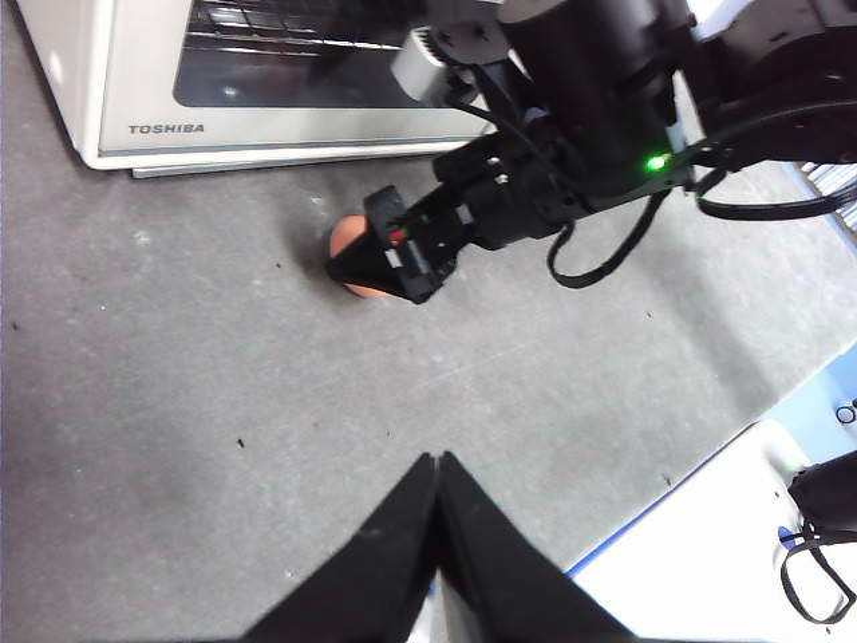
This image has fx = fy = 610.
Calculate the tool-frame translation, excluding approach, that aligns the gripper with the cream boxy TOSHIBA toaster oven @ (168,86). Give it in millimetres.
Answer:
Left 139 mm; up 75 mm
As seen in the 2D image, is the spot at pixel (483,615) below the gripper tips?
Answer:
Yes
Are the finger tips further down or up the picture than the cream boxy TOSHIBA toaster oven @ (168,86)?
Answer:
Down
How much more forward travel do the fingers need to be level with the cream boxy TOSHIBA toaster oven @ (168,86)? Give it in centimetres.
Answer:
23.0 cm
